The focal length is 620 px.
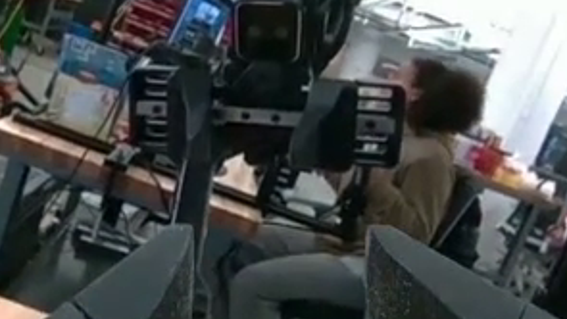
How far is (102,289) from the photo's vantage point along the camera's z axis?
0.249ft

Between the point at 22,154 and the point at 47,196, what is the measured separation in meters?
0.73

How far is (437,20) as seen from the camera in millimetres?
4893

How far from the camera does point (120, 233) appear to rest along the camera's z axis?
2.71 metres

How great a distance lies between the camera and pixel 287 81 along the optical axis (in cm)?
42.0

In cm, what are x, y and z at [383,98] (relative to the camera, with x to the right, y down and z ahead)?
(6.5, -4.0, 41.5)

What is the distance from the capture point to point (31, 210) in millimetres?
2099

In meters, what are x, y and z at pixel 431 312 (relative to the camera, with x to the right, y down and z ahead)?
(0.018, 0.019, 0.080)

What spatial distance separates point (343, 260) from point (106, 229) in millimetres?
1331

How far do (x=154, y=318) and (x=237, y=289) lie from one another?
1.68 m

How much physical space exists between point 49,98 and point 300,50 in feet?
5.35

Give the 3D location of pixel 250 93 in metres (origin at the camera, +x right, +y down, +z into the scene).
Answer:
(-0.023, -0.045, 0.418)

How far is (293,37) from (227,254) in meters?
1.37

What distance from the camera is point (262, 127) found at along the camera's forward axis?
417 mm

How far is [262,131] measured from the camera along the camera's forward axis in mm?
418

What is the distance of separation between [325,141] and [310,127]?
2.1cm

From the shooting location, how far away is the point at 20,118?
1760 millimetres

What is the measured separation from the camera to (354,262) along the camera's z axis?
174.0 centimetres
